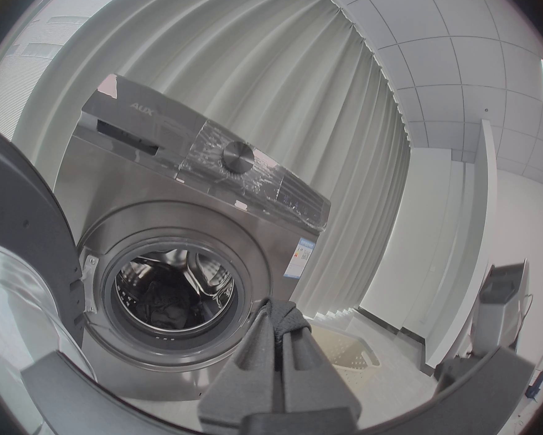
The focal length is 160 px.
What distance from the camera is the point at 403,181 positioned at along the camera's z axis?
1965 mm

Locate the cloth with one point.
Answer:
(286,314)

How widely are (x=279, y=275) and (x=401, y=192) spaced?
253.9 cm

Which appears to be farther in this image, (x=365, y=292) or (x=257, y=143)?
(x=365, y=292)

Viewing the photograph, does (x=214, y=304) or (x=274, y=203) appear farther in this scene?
(x=214, y=304)

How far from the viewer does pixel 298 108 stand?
808 millimetres

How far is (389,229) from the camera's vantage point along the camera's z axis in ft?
6.32

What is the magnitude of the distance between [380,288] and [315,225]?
7.651 ft

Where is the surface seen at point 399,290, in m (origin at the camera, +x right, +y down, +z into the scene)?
(1.780, 0.999, 1.727)

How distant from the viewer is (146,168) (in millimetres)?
210

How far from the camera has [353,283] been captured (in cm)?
164.6

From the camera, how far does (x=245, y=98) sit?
2.226ft

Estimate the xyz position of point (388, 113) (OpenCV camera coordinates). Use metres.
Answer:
(1.332, -1.211, 1.383)

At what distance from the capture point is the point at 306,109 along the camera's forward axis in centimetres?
80.2

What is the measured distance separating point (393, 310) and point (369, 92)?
265.8 centimetres

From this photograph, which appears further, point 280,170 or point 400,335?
point 400,335

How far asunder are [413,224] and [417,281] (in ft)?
2.68

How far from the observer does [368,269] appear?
180.7 cm
